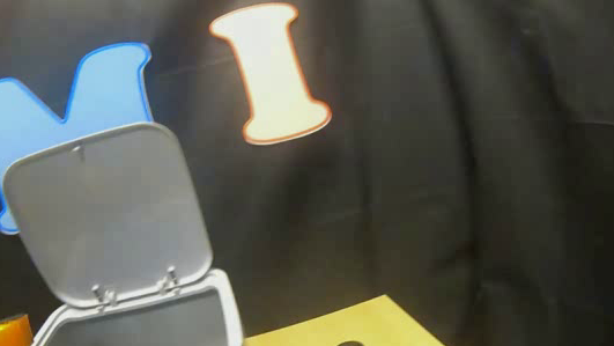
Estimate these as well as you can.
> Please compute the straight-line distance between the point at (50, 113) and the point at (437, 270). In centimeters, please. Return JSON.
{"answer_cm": 87.4}
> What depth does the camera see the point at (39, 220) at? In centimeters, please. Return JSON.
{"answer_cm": 30.6}
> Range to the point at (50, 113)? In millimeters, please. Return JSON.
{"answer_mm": 524}
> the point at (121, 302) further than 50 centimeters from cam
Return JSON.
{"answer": false}
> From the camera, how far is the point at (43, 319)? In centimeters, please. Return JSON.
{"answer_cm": 52.0}
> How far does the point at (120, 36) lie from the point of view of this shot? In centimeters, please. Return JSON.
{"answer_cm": 56.8}
